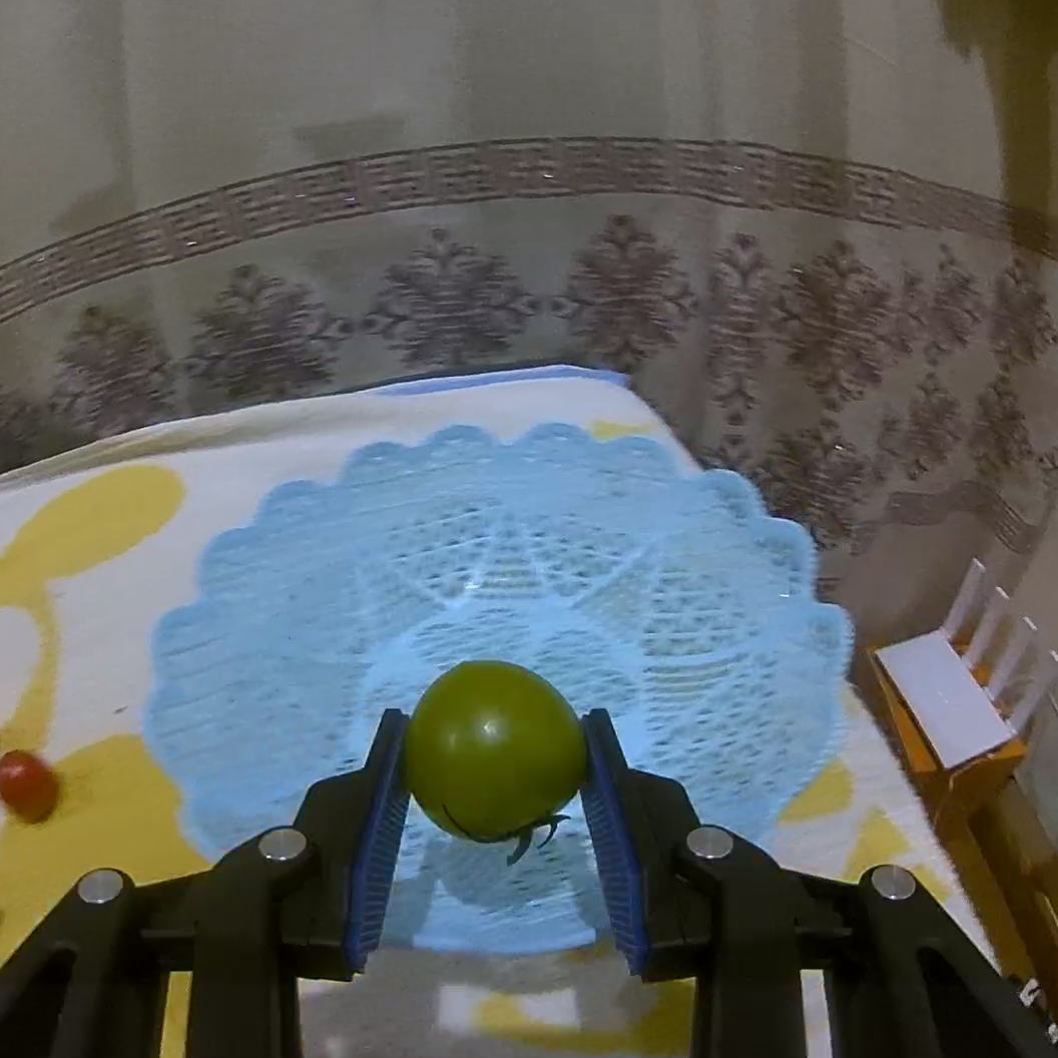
Prompt: How far should the jaws open to grab the green tomato at (494, 751)? Report lengths in cm. Digits only.
Response: 3.3

Prompt: Estimate the camera's range to the green tomato at (494, 751). Report lengths in cm. Digits only.
Response: 10.3

Prompt: Judging from the image, how far is the green tomato at (494, 751) from the red tomato at (26, 783)? Report lengths in cm. Digits only.
Response: 20.9

